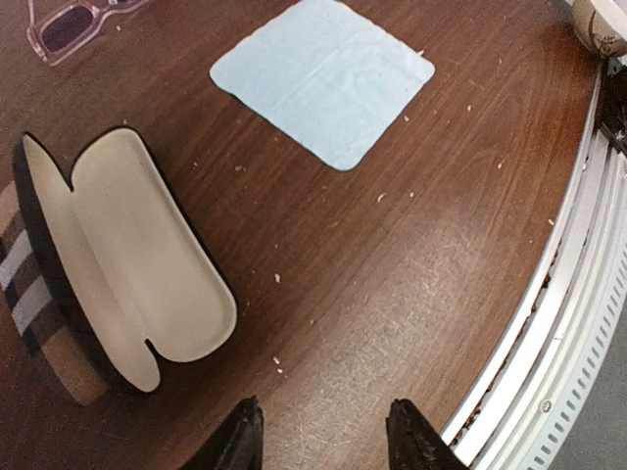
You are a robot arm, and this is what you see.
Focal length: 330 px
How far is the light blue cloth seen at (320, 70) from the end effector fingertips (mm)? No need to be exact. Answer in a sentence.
It's 230 mm.

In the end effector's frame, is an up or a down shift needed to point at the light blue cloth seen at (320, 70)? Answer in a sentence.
You'd move up.

